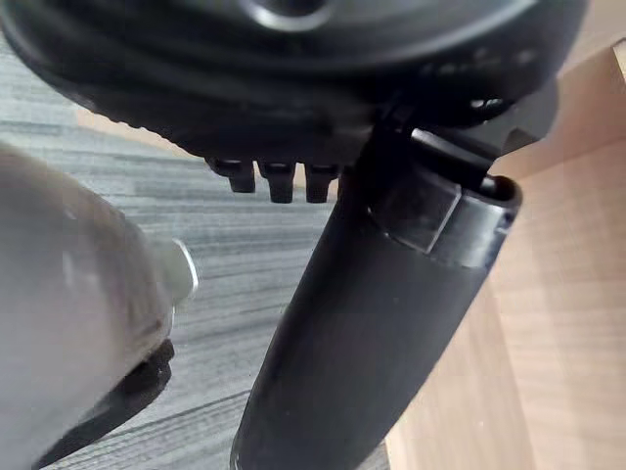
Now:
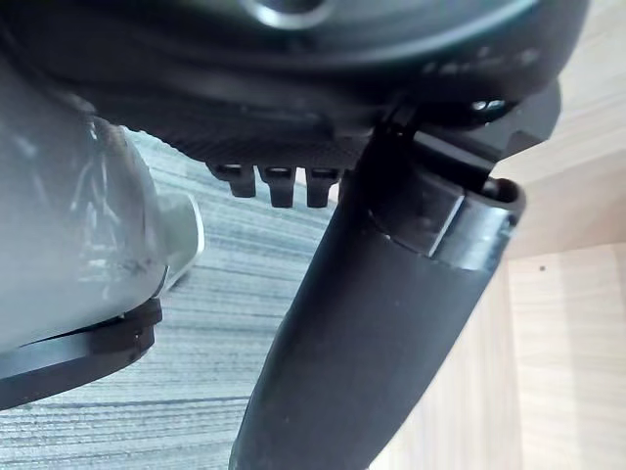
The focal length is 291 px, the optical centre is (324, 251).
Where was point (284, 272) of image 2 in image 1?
[262, 265]
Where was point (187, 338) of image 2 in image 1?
[183, 351]
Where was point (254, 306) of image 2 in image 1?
[241, 305]
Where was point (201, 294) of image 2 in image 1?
[186, 306]
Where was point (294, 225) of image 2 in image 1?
[261, 217]
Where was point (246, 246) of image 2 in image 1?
[218, 249]
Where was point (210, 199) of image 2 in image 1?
[169, 211]
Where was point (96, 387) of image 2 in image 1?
hidden
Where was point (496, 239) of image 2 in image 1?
on the gripper
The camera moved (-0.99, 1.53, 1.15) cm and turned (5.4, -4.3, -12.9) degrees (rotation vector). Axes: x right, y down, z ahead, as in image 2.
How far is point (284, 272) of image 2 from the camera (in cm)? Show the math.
Match in image 1: (262, 265)
Lens distortion: small
With the camera's turn undone = (262, 265) rotated by (-5.4, 4.3, 12.9) degrees = (279, 280)
Parallax in y = 280 - 272 = 8 px, too small to triangulate
Depth: about 50.5 cm
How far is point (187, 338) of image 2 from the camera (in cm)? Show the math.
Match in image 1: (183, 351)
Lens distortion: small
With the camera's turn undone = (183, 351) rotated by (-5.4, 4.3, 12.9) degrees = (184, 346)
Parallax in y = 346 - 338 = 8 px, too small to triangulate
Depth: about 41.5 cm
